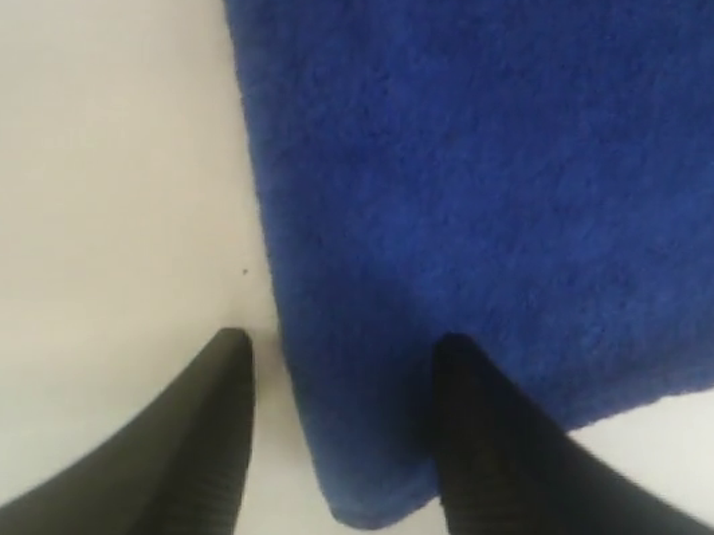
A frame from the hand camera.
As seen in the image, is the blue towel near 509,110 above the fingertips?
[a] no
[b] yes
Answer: [b]
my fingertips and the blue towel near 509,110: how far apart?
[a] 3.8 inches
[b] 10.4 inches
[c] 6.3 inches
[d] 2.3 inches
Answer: [d]
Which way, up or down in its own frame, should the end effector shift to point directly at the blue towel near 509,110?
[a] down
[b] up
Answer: [b]
